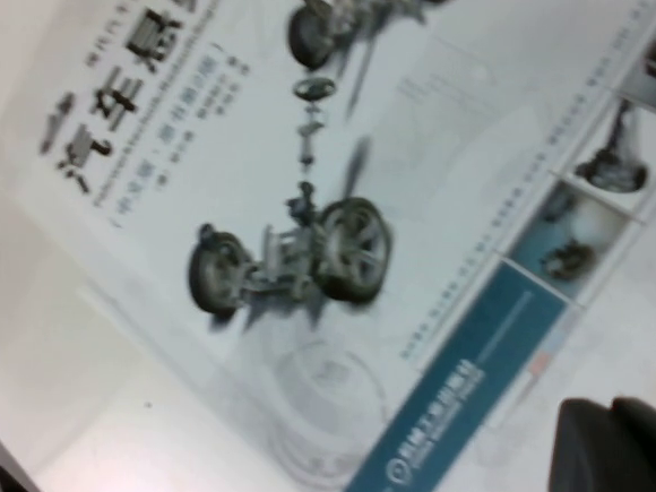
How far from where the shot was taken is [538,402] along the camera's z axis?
185mm

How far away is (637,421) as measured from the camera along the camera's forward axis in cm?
10.4

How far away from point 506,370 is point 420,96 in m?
0.087

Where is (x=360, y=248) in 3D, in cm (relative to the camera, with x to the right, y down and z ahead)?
(1.0, 0.1, 21.7)

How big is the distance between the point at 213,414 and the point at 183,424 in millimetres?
15

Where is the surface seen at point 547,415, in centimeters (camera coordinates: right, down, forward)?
(5.9, 4.6, 18.4)

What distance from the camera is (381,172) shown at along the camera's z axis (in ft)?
0.711

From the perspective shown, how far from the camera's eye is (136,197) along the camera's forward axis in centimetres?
26.3

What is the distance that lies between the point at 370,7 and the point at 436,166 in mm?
60

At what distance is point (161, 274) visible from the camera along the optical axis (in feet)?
0.835

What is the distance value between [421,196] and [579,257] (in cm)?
5.0

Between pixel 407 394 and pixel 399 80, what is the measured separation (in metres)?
0.098

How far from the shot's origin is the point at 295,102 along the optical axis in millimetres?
235

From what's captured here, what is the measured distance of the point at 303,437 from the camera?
0.722ft

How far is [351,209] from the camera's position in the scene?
22.0 centimetres

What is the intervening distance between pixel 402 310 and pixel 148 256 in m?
0.104

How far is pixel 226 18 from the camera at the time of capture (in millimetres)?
253

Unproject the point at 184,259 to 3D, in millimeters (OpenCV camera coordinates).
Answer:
(-52, 5, 249)
